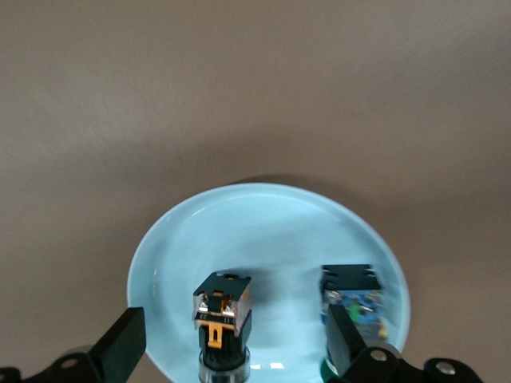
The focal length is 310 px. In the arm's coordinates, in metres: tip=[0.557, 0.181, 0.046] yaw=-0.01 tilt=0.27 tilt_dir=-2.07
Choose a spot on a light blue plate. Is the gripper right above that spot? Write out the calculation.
Light blue plate: at (270, 233)
Spot straight below the gripper: (252, 259)
Error right in the image ≈ 0.012 m
Error up in the image ≈ 0.020 m
Image right, in the arm's axes = (cos(yaw), sin(yaw)) = (cos(-0.01), sin(-0.01)) = (1.000, -0.010)
Image up, in the arm's axes = (-sin(yaw), cos(yaw)) = (0.010, 1.000)
Move = error right × image right + error up × image up = 0.012 × (1.000, -0.010) + 0.020 × (0.010, 1.000) = (0.012, 0.020) m
Target = tip + move = (0.557, 0.181) + (0.012, 0.020) = (0.569, 0.201) m
Distance to move = √(0.012² + 0.020²) = 0.023 m
Lined up (within 0.02 m)? 0.023 ≥ 0.02, so no
